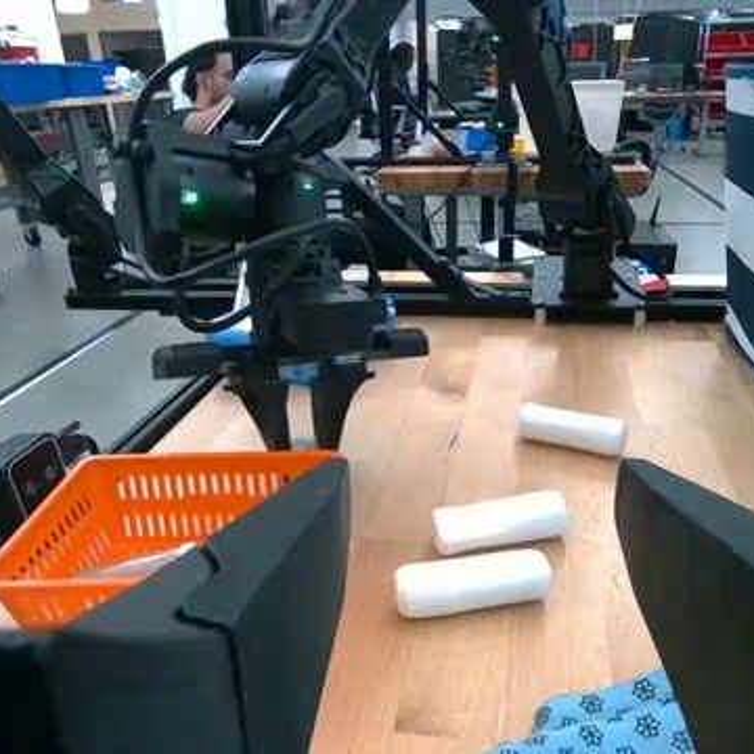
- How far is the cloth at (625, 719) beyond where the jaws currently end, along the gripper axis in cm?
= 9.2
- Would moving the gripper 44 centimeters in its pointing direction leave it still before the orange tray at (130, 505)? (Y/N)
= N
- For alignment with the orange tray, how should the TCP move sideways and vertically in the tool frame in cm?
= left: 18.2; down: 15.2
- Operator check: the cloth at (625, 719) left or right of TCP?
= right
